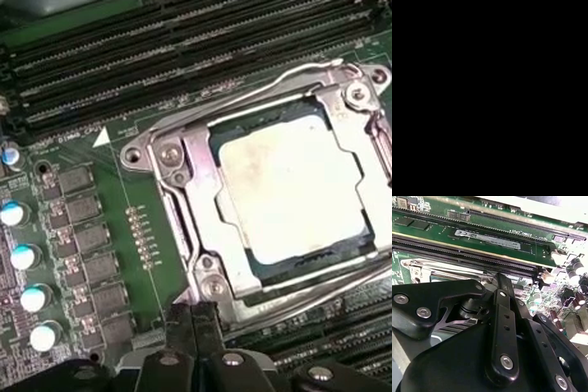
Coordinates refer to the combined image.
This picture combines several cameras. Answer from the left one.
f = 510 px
**Question:** how wide the cpu at 299,190 is? Tell me briefly.
**Answer:** Just about 4.4 cm.

**Question:** The cpu at 299,190 is how far from the camera? Tell me briefly.
**Answer:** Somewhere near 16.8 cm.

